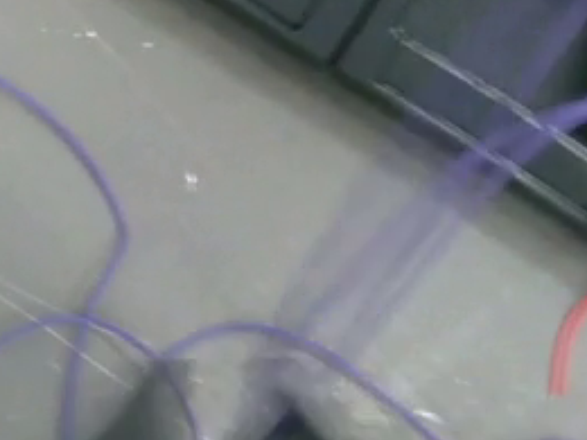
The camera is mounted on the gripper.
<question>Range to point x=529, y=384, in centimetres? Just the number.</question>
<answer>33</answer>
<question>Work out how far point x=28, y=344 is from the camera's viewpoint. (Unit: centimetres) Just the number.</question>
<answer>28</answer>
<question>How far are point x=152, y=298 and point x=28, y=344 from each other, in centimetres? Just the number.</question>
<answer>4</answer>
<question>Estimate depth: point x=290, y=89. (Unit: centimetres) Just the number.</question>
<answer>34</answer>
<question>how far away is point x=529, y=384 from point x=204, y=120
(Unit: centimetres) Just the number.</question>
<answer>15</answer>
